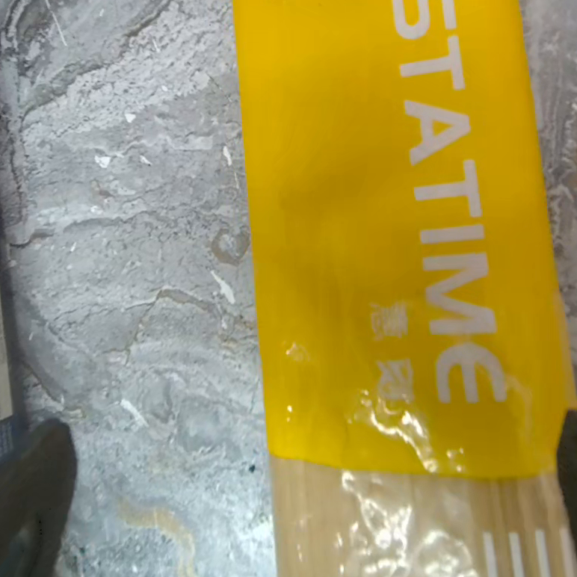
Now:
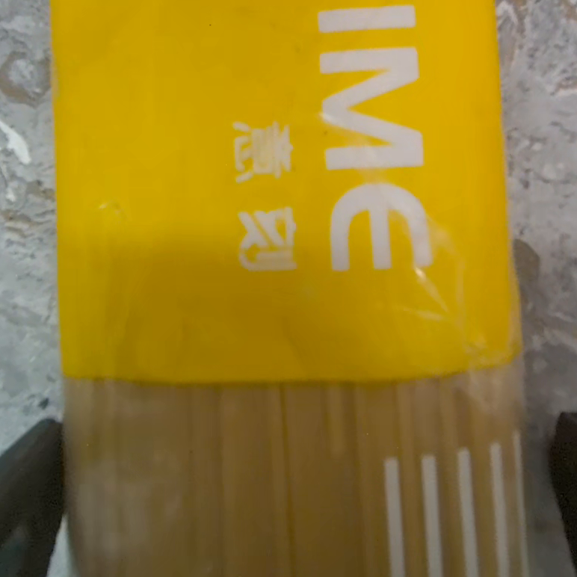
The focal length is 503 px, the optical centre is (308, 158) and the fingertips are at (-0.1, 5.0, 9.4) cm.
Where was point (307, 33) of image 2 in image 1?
[413, 244]
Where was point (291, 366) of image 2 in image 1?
[416, 463]
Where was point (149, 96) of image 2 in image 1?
[318, 283]
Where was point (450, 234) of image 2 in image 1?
[518, 380]
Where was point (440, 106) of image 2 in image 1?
[505, 292]
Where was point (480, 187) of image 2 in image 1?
[539, 346]
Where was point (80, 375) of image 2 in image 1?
[282, 455]
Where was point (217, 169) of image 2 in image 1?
[361, 332]
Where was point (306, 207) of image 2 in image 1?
[419, 359]
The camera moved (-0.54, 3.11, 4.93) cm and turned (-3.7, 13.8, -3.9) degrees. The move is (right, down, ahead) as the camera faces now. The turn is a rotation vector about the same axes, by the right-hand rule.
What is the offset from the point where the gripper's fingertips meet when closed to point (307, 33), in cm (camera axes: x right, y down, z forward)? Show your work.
Match in image 1: (413, 244)
Lens distortion: small, but non-square pixels can throw off triangulation
Depth by eye ≈ 8.0 cm
Right of the camera = (x − centre x) × depth ÷ focal length = (307 − 308) × 8.0 ÷ 503 = 0.0 cm
Down from the camera = (y − centre y) × depth ÷ focal length = (33 − 158) × 8.0 ÷ 503 = -2.0 cm
Offset = (right, down, depth) − fingertips = (0.0, -2.0, 8.0) − (-0.1, 5.0, 9.4) = (0.1, -7.0, -1.4) cm
Between the fingers? no
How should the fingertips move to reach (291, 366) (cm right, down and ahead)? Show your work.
Match in image 1: (416, 463)
Lens distortion: small, but non-square pixels can throw off triangulation
Depth by eye ≈ 7.6 cm
Right of the camera ≈ -0.3 cm
Down from the camera ≈ 2.9 cm
Offset = (right, down, depth) − fingertips = (-0.3, 2.9, 7.6) − (-0.1, 5.0, 9.4) = (-0.2, -2.1, -1.8) cm
Between the fingers? no
